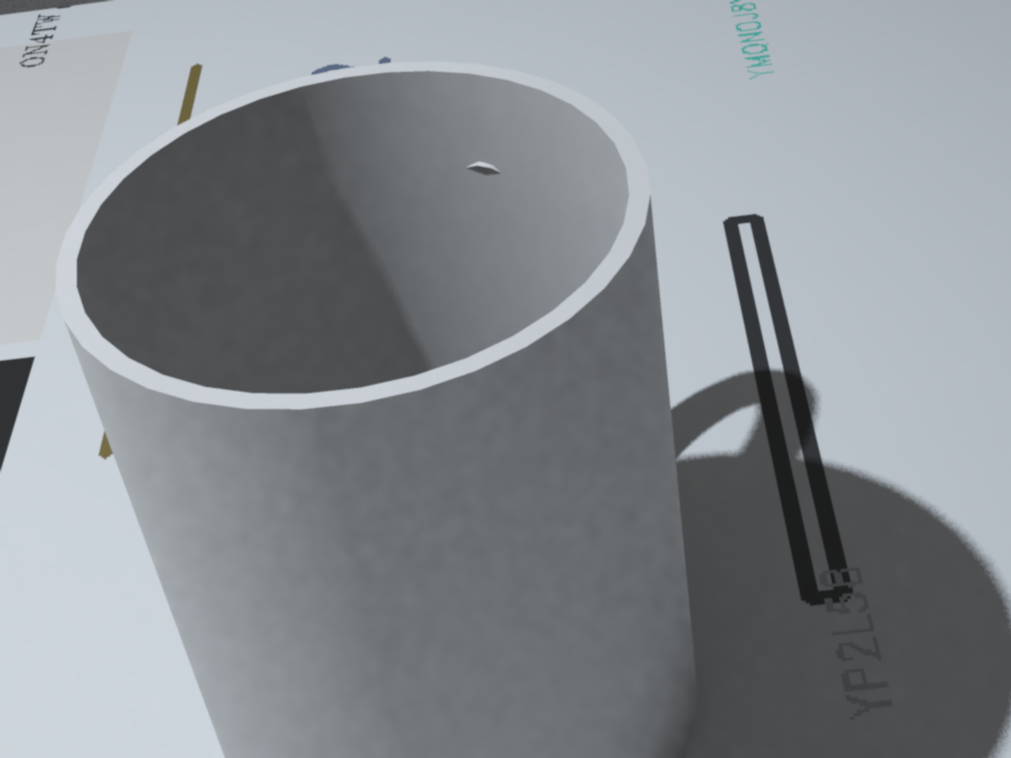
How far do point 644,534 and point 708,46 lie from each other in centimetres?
26.0

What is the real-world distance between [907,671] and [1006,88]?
0.201 metres

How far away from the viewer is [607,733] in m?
0.277

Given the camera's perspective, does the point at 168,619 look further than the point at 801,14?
No

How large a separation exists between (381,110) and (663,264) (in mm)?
142

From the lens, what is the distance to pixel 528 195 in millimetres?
290

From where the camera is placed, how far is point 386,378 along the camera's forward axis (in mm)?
324

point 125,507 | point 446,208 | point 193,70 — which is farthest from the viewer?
point 193,70

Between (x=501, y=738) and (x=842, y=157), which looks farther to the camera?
(x=842, y=157)

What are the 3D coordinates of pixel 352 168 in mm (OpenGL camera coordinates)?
(-26, 35, -296)

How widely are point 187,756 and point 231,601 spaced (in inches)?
3.15

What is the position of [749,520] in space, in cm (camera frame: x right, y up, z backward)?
(4.8, -2.8, -34.8)

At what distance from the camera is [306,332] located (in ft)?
1.023

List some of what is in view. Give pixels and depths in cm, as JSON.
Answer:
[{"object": "mug", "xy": [425, 494], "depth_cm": 23.1}]

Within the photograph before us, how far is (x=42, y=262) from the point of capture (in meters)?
0.454

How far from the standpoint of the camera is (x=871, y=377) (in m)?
0.376

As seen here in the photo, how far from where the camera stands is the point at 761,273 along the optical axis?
0.410 metres

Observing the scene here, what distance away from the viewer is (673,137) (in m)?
0.460
